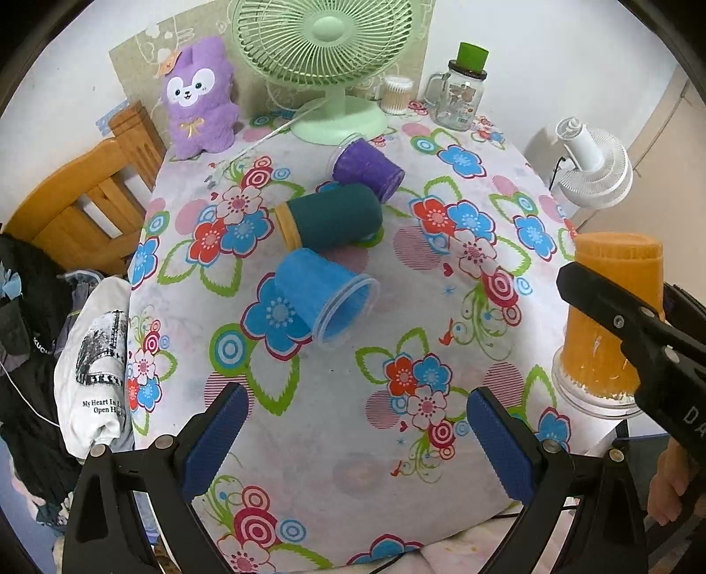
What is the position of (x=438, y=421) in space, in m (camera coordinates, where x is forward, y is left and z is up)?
(0.247, -0.084, -0.113)

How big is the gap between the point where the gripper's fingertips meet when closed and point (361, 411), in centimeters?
13.5

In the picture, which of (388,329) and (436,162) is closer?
(388,329)

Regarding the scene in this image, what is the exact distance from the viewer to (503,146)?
425 millimetres

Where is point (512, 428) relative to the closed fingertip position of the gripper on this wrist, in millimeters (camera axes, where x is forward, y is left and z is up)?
(-55, -54, -7)

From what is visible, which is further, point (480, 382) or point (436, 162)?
point (436, 162)

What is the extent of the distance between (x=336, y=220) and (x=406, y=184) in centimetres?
15.4

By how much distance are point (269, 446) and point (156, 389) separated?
0.15 metres

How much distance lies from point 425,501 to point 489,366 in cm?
16.0

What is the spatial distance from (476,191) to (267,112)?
0.44m

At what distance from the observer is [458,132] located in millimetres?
429

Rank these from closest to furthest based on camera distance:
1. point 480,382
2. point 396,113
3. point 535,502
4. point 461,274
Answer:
point 535,502
point 480,382
point 461,274
point 396,113

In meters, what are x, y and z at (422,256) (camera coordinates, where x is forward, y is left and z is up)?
(0.313, -0.080, 0.061)

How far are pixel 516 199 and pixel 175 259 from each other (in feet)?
1.71

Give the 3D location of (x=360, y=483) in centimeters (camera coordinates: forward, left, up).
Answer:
(22.3, -0.5, -16.9)

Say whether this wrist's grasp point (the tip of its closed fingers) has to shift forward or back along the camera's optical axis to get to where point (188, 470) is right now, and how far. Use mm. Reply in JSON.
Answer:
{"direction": "back", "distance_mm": 72}

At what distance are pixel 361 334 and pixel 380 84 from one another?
505mm

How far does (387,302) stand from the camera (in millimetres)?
291

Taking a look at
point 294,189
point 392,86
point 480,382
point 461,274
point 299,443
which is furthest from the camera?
point 392,86

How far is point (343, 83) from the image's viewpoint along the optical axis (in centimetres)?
27.8

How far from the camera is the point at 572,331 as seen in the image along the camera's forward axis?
10.6cm

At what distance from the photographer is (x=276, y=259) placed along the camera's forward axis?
0.30 m

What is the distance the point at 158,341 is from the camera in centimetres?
26.2

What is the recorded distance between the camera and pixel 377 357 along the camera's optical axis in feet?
0.88

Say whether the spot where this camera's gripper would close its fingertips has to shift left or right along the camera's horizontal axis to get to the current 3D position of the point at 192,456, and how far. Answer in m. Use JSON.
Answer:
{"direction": "left", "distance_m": 0.049}

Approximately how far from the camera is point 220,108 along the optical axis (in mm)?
319
